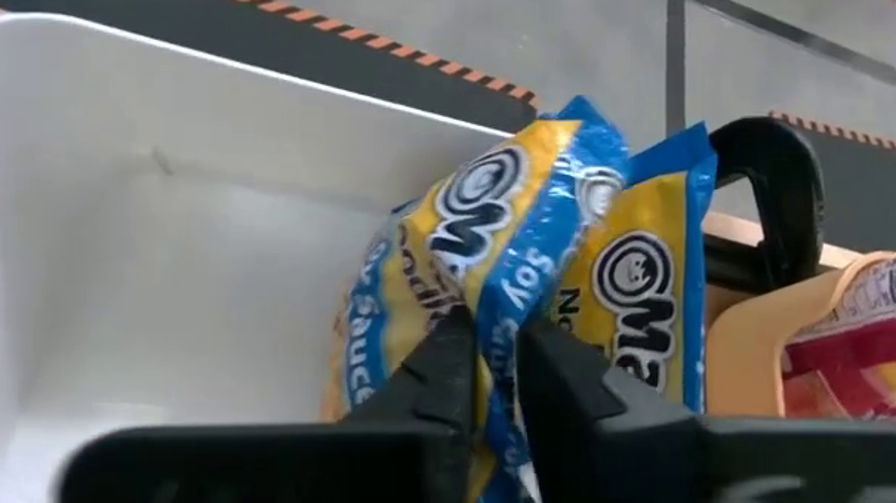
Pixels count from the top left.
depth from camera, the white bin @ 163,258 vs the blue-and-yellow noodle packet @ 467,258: farther
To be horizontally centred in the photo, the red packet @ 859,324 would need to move left.
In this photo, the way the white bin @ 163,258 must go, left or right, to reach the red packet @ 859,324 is right.
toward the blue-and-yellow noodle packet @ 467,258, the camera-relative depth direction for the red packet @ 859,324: closer
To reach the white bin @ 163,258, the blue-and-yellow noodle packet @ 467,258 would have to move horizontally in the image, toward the left.
